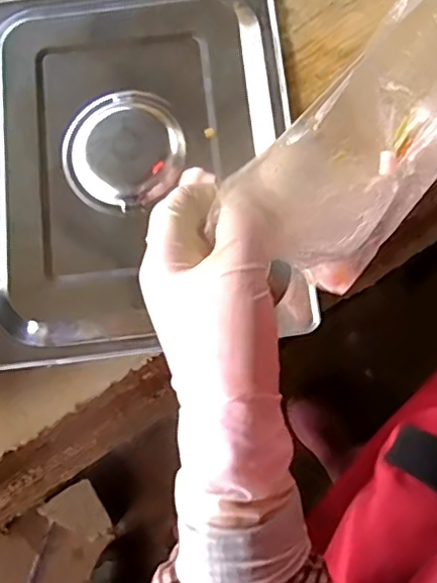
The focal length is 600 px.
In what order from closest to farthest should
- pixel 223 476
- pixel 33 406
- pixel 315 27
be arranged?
pixel 223 476 → pixel 33 406 → pixel 315 27

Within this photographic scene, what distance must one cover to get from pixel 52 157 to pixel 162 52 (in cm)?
12.6

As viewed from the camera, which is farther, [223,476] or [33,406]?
[33,406]

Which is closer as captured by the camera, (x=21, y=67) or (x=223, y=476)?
(x=223, y=476)

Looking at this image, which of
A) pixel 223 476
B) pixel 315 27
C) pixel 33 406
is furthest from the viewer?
pixel 315 27

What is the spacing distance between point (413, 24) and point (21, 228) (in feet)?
1.056

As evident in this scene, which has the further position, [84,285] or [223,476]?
[84,285]

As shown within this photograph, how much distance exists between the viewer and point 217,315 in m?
0.259

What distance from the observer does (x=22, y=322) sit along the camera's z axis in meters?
0.462

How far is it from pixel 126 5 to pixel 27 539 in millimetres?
1136

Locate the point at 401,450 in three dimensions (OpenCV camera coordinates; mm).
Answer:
(124, 107, 403)

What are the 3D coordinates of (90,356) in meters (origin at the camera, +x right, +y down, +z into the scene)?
(-0.097, 0.049, 0.456)

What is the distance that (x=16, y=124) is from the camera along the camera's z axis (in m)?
0.490

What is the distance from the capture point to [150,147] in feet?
1.548

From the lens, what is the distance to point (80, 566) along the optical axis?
1.267 metres

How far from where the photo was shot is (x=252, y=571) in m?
0.261

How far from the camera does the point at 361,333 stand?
4.530 feet

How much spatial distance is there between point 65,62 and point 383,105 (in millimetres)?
268

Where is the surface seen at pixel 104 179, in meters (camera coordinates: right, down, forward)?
(-0.091, -0.090, 0.473)

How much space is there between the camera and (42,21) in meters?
0.498

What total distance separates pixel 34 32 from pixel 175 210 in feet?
0.996

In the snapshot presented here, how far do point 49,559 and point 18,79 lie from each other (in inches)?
42.76

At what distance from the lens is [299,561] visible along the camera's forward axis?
10.91 inches
